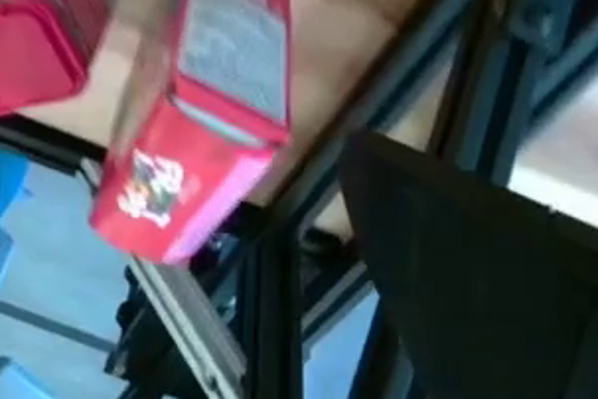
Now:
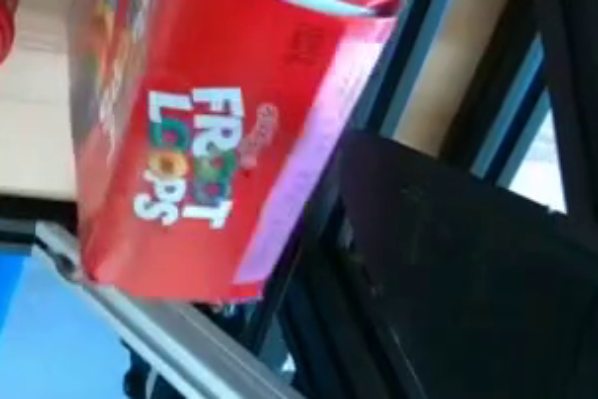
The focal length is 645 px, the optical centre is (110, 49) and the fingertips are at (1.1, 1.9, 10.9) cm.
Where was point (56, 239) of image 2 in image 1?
[93, 172]
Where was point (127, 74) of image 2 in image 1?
[140, 119]
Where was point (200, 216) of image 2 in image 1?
[152, 218]
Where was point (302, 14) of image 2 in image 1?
[222, 140]
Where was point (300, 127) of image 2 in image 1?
[212, 193]
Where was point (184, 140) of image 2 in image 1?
[148, 179]
